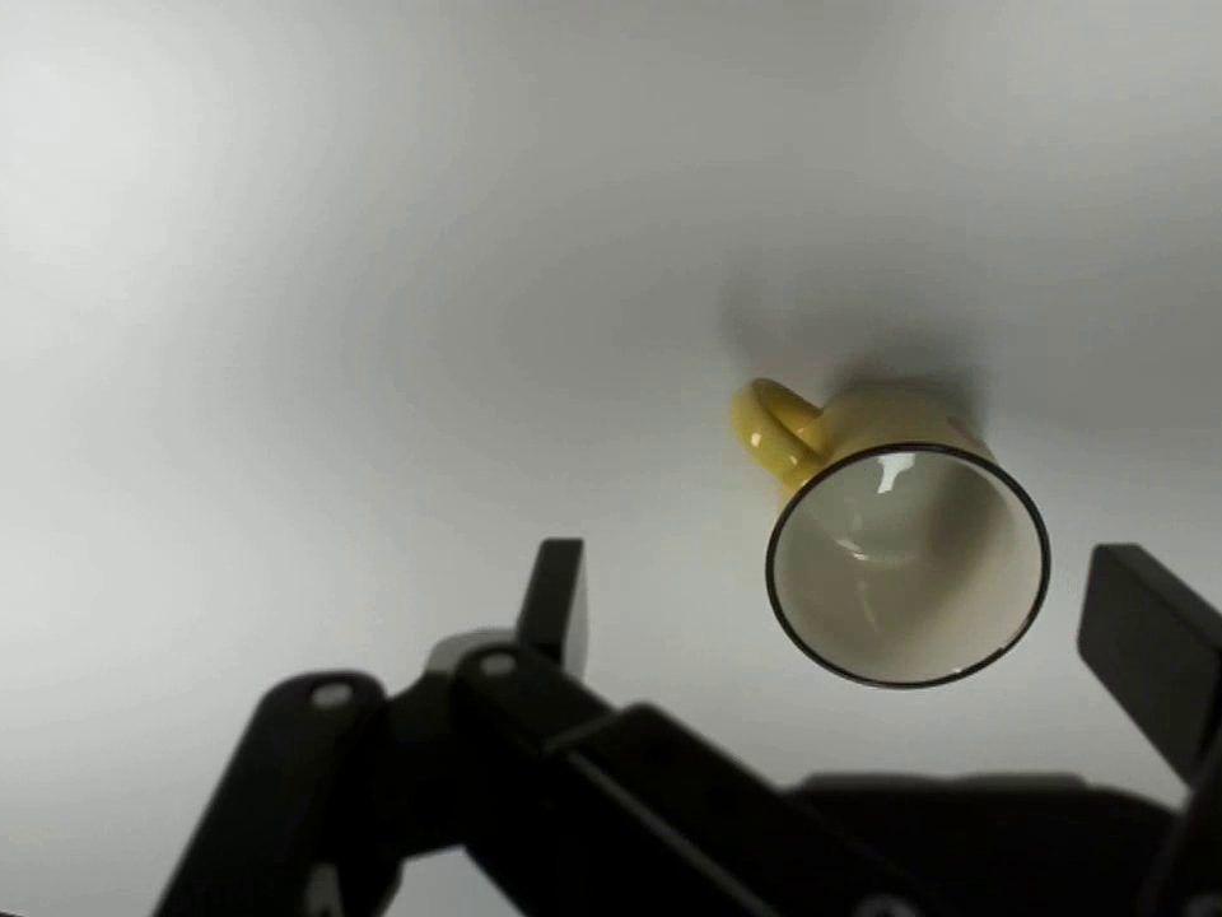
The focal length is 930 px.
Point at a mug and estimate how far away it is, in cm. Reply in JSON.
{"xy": [906, 568], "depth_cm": 40.4}
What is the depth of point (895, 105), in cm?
34.3
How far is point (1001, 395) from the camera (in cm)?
38.2
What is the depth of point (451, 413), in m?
0.416
